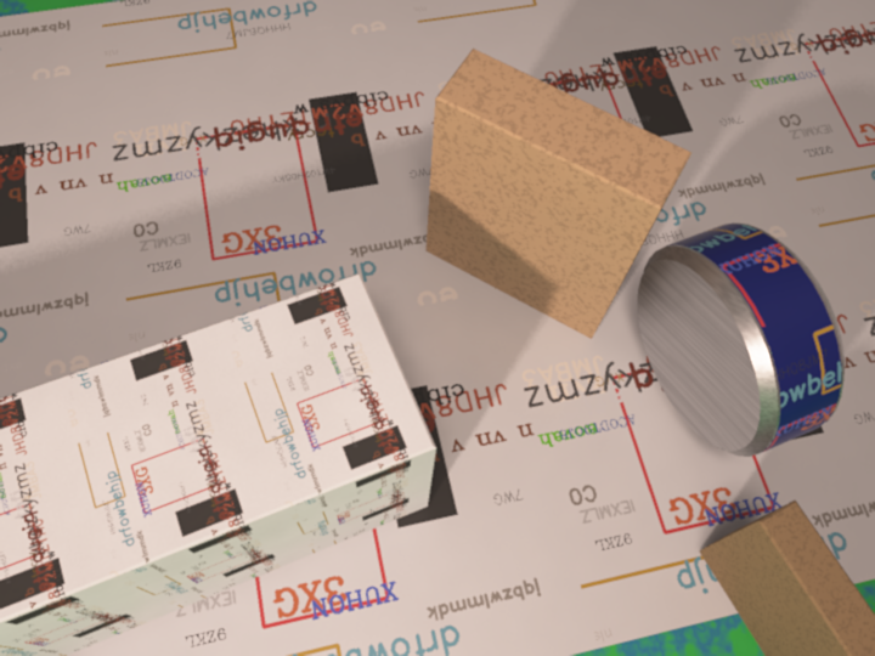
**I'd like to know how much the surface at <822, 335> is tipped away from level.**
Around 28°

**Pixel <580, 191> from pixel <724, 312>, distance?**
Around 6 cm

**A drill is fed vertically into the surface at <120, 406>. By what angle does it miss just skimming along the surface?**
Around 90°

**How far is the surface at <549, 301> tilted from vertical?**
Around 0°

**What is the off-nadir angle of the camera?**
Around 24°

